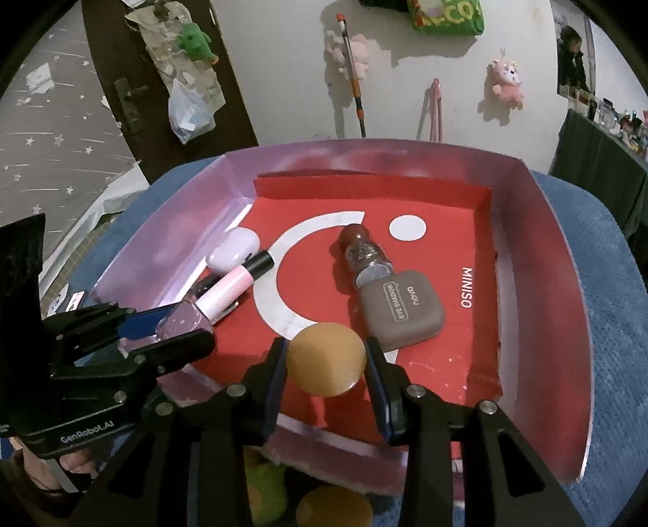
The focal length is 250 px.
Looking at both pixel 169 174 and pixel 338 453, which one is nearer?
pixel 338 453

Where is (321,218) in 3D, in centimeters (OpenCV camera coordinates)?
(-0.3, -6.1, 23.7)

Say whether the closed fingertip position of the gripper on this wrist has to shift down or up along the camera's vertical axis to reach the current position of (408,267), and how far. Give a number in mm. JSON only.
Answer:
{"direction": "up", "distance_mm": 47}

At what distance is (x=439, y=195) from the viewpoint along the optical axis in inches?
7.94

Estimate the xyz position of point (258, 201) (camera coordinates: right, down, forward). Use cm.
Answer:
(-8.1, -9.7, 28.3)

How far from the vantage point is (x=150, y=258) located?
20.1cm

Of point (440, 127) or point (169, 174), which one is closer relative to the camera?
point (169, 174)

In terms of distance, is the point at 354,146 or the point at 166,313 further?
the point at 354,146

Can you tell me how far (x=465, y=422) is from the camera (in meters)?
0.06

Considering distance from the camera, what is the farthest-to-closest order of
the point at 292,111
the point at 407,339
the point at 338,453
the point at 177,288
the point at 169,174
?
the point at 292,111, the point at 169,174, the point at 177,288, the point at 407,339, the point at 338,453

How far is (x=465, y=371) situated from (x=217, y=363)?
0.538ft

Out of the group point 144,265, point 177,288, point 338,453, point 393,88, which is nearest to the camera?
point 338,453

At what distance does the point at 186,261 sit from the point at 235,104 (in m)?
1.35

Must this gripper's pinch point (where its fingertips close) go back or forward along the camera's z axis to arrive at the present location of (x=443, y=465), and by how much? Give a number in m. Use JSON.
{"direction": "back", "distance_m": 0.084}

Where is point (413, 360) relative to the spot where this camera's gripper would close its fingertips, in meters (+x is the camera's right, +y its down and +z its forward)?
(0.051, 0.010, 0.007)

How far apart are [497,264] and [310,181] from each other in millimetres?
193

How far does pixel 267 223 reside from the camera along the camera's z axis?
9.95 inches

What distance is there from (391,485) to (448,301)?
0.12m

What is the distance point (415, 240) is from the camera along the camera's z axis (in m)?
0.19

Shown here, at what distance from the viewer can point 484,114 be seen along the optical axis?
2.744ft

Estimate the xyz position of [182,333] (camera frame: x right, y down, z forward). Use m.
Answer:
(-0.088, 0.032, 0.133)

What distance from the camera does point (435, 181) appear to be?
0.638 feet

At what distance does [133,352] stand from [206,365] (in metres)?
0.07

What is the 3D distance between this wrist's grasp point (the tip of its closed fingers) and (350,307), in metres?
0.05

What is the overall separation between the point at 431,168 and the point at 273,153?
16.0 centimetres

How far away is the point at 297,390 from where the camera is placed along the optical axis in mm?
139

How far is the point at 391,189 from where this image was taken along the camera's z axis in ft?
0.72
